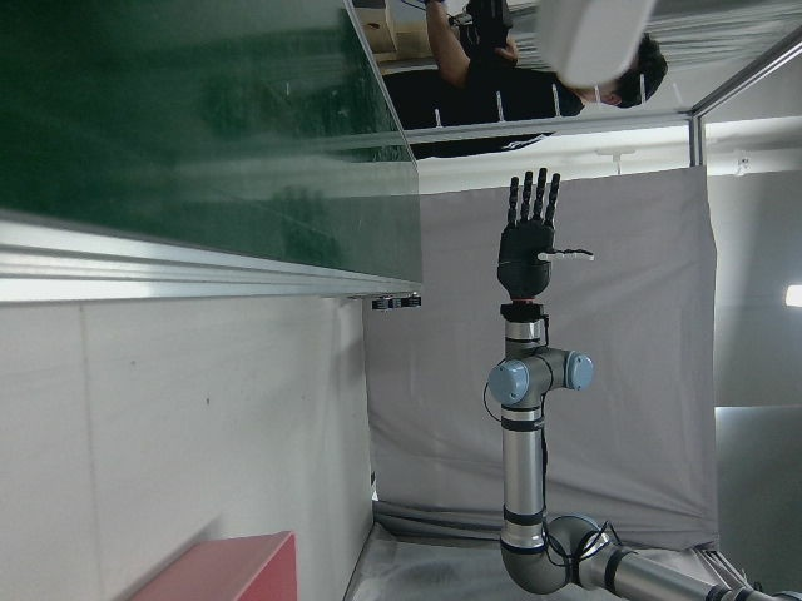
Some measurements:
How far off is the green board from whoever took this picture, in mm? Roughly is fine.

294

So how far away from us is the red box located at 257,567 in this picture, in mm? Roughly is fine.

545

